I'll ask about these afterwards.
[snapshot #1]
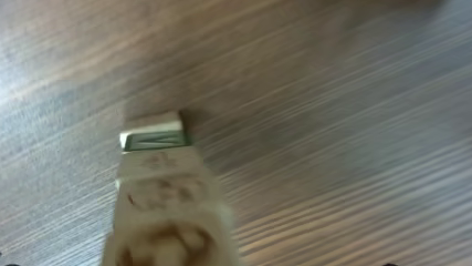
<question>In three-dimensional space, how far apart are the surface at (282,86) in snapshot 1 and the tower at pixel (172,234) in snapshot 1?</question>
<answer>roughly 0.149 m</answer>
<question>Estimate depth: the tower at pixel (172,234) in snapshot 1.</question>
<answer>Roughly 0.079 m from the viewpoint.</answer>
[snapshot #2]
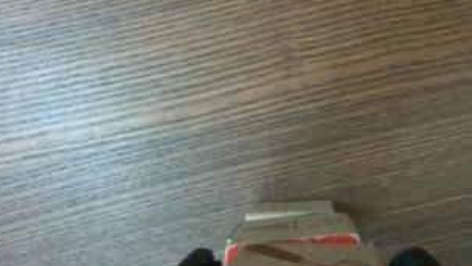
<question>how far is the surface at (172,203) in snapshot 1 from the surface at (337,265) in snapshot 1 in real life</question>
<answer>About 0.197 m apart.</answer>
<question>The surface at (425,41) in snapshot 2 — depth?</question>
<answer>The camera is 0.193 m from the surface at (425,41) in snapshot 2.</answer>
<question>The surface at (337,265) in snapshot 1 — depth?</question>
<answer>Looks like 0.254 m.</answer>
